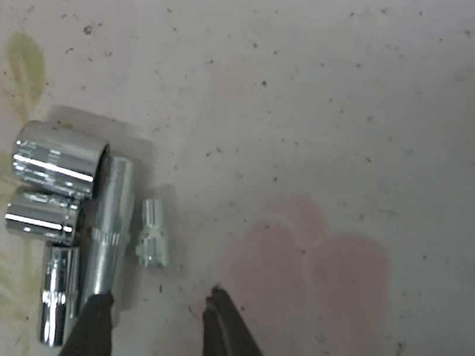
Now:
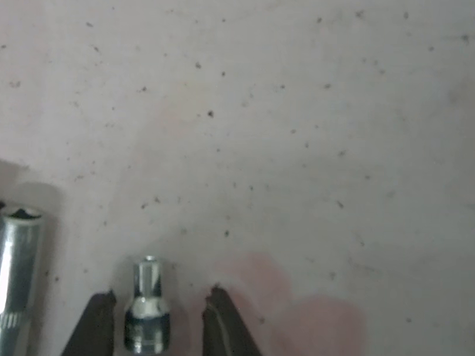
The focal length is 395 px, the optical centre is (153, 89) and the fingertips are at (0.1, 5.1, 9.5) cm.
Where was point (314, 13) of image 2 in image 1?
[348, 9]
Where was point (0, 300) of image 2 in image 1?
[107, 222]
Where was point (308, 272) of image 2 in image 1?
[341, 213]
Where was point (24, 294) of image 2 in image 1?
[124, 218]
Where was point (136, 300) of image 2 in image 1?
[199, 231]
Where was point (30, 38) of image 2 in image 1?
[121, 19]
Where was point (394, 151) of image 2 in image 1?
[412, 118]
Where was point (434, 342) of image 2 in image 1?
[446, 276]
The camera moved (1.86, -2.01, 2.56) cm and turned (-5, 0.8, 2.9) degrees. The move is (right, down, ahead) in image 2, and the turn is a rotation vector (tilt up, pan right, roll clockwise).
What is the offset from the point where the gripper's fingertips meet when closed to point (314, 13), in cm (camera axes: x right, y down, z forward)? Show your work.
In image 1: (348, 9)
Lens distortion: small
Without the rotation = (348, 9) rotated by (5, -0.8, -2.9) degrees = (340, -37)
Disparity in y = -37 − 13 = -50 px
Pixels from centre = -37 − 89 = -126 px
Depth = (focal length × move down − pixels from centre × move ahead) / disparity = (395 × (-2.01) − (-126) × 2.56) / (-50) = (-793.95 − (-322.56)) / (-50) = -471.39 / (-50) = 9.4 cm
Right of the camera = (x − centre x) × depth / focal length = (314 − 153) × 9.4 / 395 = 3.8 cm
Down from the camera = (y − centre y) × depth / focal length = (13 − 89) × 9.4 / 395 = -1.8 cm
Offset = (right, down, depth) − fingertips = (3.8, -1.8, 9.4) − (0.1, 5.1, 9.5) = (3.7, -6.9, -0.1) cm
If I closed now, would that point be between the fingertips? no
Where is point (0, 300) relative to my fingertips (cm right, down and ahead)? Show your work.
In image 1: (107, 222)
Lens distortion: small
Without the rotation = (107, 222) rotated by (5, -0.8, -2.9) degrees = (108, 187)
Disparity in y = 187 − 300 = -113 px
Pixels from centre = 187 − 89 = 98 px
Depth = (focal length × move down − pixels from centre × move ahead) / disparity = (395 × (-2.01) − 98 × 2.56) / (-113) = (-793.95 − 250.88) / (-113) = -1044.83 / (-113) = 9.2 cm
Right of the camera ≈ -3.5 cm
Down from the camera ≈ 4.6 cm
Offset = (right, down, depth) − fingertips = (-3.5, 4.6, 9.2) − (0.1, 5.1, 9.5) = (-3.6, -0.5, -0.3) cm
If I closed now, would that point be between the fingertips? maybe
